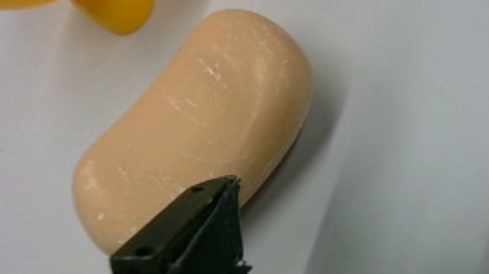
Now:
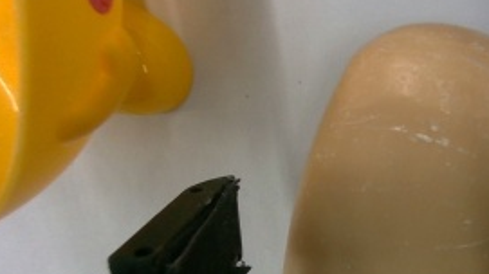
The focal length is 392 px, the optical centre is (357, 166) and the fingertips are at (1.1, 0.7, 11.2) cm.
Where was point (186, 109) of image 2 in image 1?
[134, 37]
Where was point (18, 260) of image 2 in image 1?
out of view
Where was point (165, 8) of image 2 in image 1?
out of view
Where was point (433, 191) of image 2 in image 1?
[202, 111]
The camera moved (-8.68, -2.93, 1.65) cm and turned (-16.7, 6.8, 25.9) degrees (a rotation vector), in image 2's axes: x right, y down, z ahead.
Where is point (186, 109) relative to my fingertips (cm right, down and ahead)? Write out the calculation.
Match in image 1: (134, 37)
Lens distortion: small
Without the rotation = (134, 37) rotated by (16.7, -6.8, -25.9) degrees = (-33, 33)
Shift in x = -33 - 186 = -219 px
Pixels from centre = -33 - 357 = -390 px
Depth = (focal length * move right - pixels from centre * move ahead) / shift = (392 * (-8.68) - (-390) * 1.65) / (-219) = (-3402.56 - (-643.5)) / (-219) = -2759.06 / (-219) = 12.6 cm
Right of the camera = (x - centre x) * depth / focal length = (186 - 357) * 12.6 / 392 = -5.5 cm
Down from the camera = (y - centre y) * depth / focal length = (109 - 166) * 12.6 / 392 = -1.8 cm
Offset = (right, down, depth) - fingertips = (-5.5, -1.8, 12.6) - (1.1, 0.7, 11.2) = (-6.6, -2.5, 1.4) cm
If I closed now, would that point be between the fingertips? no
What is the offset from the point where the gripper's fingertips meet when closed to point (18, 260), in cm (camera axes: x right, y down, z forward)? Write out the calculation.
Match in image 1: out of view, so can't triangulate
Depth by eye ~ 14.8 cm
Right of the camera = (x - centre x) * depth / focal length = (18 - 357) * 14.8 / 392 = -12.8 cm
Down from the camera = (y - centre y) * depth / focal length = (260 - 166) * 14.8 / 392 = 3.5 cm
Offset = (right, down, depth) - fingertips = (-12.8, 3.5, 14.8) - (1.1, 0.7, 11.2) = (-13.9, 2.8, 3.6) cm
If I closed now, would that point be between the fingertips? no
